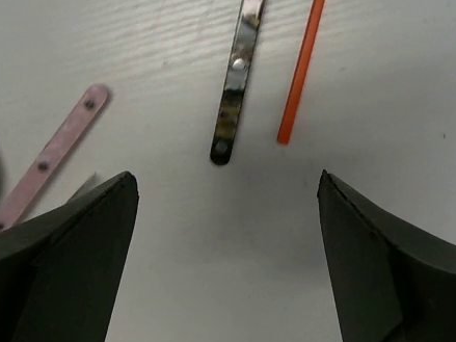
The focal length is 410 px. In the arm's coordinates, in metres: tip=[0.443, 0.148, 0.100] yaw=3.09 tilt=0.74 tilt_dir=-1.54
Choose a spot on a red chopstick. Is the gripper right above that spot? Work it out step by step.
Red chopstick: at (314, 12)
Going straight down, the gripper lands at: (245, 144)
Offset right in the picture ≈ 0.037 m
Offset up in the picture ≈ 0.073 m
Picture right, in the arm's axes = (cos(yaw), sin(yaw)) = (cos(3.09), sin(3.09)) = (-0.999, 0.052)
Picture up, in the arm's axes = (-sin(yaw), cos(yaw)) = (-0.052, -0.999)
Move = offset right * picture right + offset up * picture up = 0.037 * (-0.999, 0.052) + 0.073 * (-0.052, -0.999) = (-0.041, -0.071) m
New position = tip + move = (0.443, 0.148) + (-0.041, -0.071) = (0.402, 0.077) m
Distance to move = sqrt((-0.041)^2 + (-0.071)^2) = 0.082 m
Lined up (within 0.02 m)? 0.082 >= 0.02, so no
